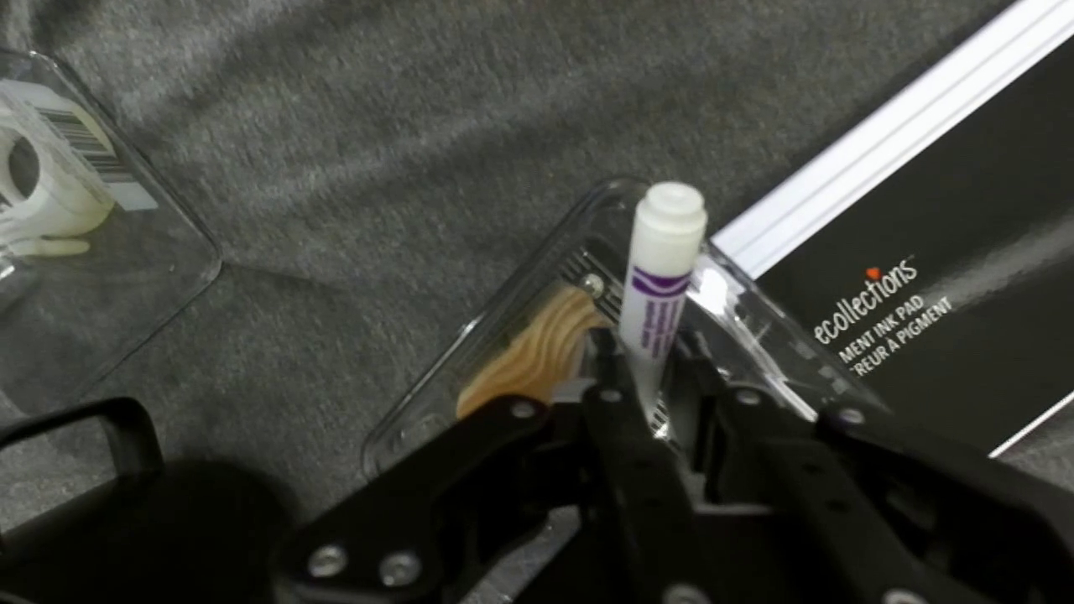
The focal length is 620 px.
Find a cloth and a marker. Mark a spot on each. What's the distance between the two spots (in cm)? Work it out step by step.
Cloth: pixel (378, 137), depth ≈ 22.3 cm
Marker: pixel (669, 216), depth ≈ 12.6 cm
Offset in the image plane ≈ 9.5 cm
Depth offset = 22.3 − 12.6 = 9.7 cm
Straight-line distance = √(offset in the image plane² + depth offset²) = √(9.5² + 9.7²) = 13.6 cm
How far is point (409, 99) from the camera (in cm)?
22.2
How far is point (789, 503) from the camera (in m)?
0.090
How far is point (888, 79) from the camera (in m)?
0.222
